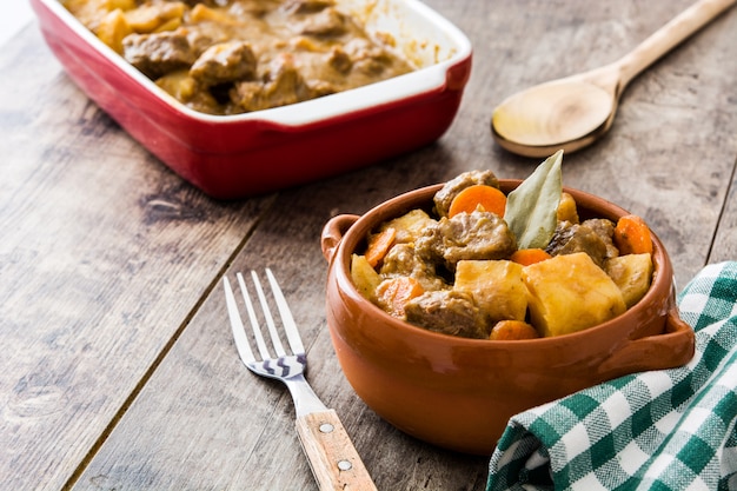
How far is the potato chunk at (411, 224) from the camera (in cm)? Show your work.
Edges: (379, 229), (436, 221)
Actual size ≈ 2.4 cm
Size in the image = √((436 - 379)² + (229 - 221)²) = 58 px
Focal length ≈ 2240 px
Distance from the camera = focal length × actual size / size in the image = 2240 × 2.4 / 58 = 92.7 cm
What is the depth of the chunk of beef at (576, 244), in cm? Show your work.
Edges: (549, 244), (608, 258)
Actual size ≈ 2.4 cm
Size in the image = √((608 - 549)² + (258 - 244)²) = 61 px
Distance from the camera = focal length × actual size / size in the image = 2240 × 2.4 / 61 = 88.1 cm
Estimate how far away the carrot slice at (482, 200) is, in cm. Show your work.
Edges: (451, 202), (506, 202)
Actual size ≈ 2.2 cm
Size in the image = 506 - 451 = 55 px
Distance from the camera = focal length × actual size / size in the image = 2240 × 2.2 / 55 = 89.6 cm
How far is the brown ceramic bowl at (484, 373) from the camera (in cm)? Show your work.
Edges: (327, 327), (690, 327)
Actual size ≈ 14.0 cm
Size in the image = 690 - 327 = 363 px
Distance from the camera = focal length × actual size / size in the image = 2240 × 14.0 / 363 = 86.4 cm
